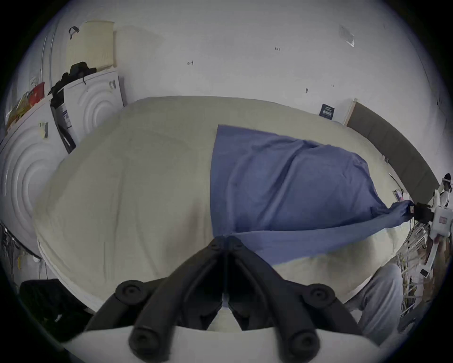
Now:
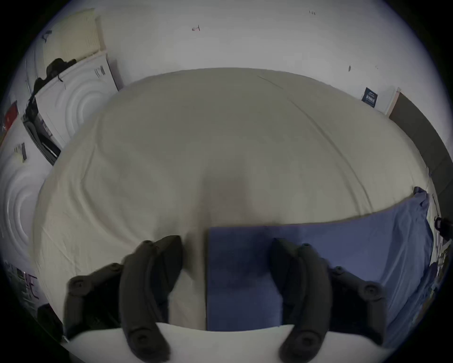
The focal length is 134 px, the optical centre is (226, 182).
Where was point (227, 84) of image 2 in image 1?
[210, 110]
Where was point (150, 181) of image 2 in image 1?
[177, 147]
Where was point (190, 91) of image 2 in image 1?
[188, 112]
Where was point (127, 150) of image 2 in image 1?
[158, 137]
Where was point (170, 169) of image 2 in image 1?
[186, 143]
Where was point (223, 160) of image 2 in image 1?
[209, 141]
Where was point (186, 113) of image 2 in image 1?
[189, 124]
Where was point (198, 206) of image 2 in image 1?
[200, 152]
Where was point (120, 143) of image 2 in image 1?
[152, 135]
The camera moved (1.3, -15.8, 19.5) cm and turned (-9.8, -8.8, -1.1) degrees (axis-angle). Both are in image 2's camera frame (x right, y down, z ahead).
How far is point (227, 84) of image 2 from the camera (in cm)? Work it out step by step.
Same point in image 1: (210, 110)
Lens distortion: too large to triangulate
Depth by eye ≈ 32.6 cm
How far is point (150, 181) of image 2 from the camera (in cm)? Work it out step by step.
Same point in image 1: (177, 147)
Lens distortion: too large to triangulate
Depth by eye ≈ 14.9 cm
